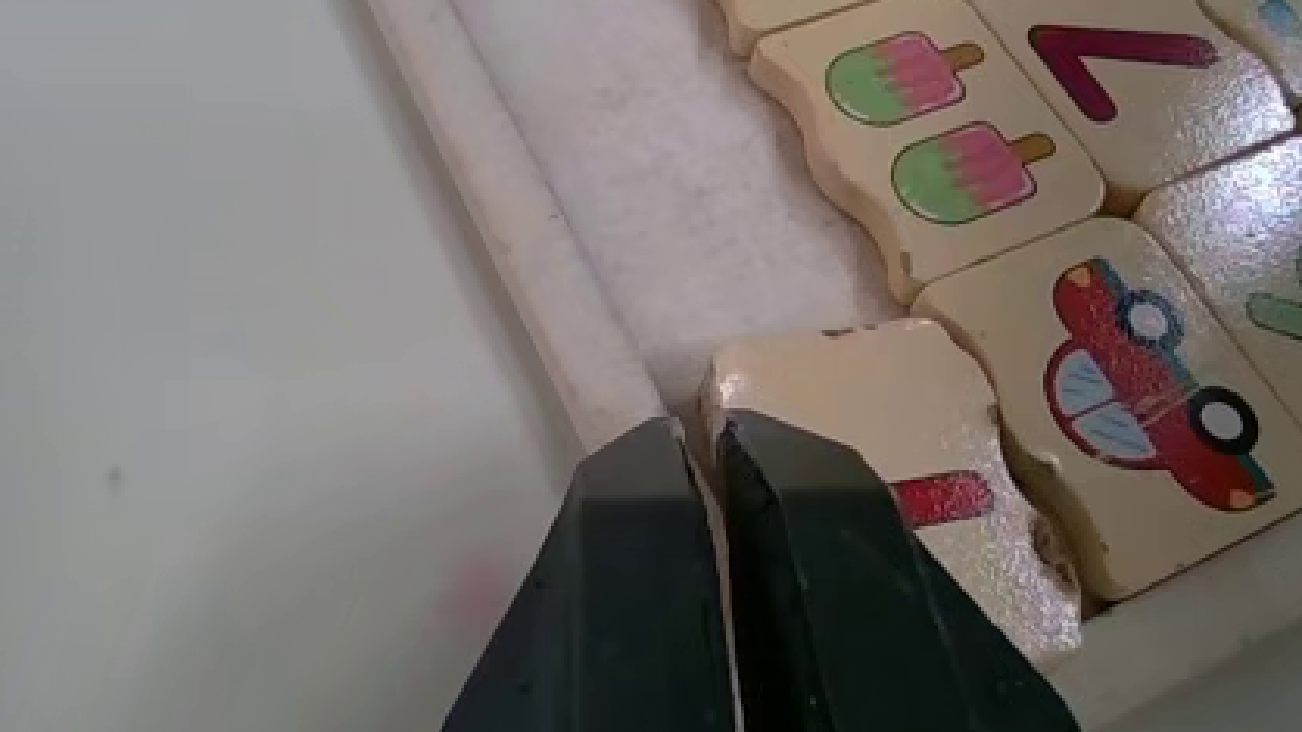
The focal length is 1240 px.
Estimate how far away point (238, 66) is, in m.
0.141
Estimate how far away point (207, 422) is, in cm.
12.1
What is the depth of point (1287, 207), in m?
0.135
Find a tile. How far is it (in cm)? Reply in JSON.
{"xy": [1154, 440], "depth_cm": 12.0}
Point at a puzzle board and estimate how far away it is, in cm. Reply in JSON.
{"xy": [593, 110], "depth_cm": 13.9}
